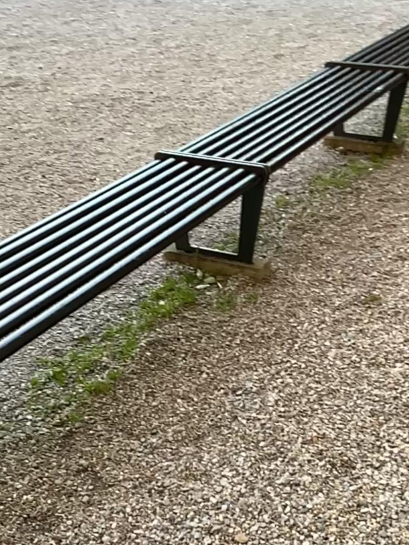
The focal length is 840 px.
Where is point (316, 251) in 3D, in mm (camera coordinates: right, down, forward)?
(525, -96, 3956)

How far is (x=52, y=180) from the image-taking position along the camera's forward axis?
4.79 metres

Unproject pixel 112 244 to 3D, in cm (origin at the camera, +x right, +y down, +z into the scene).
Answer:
(-31, -9, 286)

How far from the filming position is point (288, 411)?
9.01 feet

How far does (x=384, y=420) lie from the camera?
269 centimetres

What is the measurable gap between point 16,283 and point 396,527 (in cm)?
133

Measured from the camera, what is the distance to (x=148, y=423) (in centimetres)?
271

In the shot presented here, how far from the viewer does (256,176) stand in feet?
11.8

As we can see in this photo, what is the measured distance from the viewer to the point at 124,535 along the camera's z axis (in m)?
2.24

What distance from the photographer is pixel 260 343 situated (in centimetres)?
317

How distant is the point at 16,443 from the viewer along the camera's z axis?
2.65 meters

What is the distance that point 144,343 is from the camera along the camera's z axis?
321 cm

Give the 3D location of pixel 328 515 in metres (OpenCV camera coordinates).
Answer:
(0.34, 0.67, 2.28)
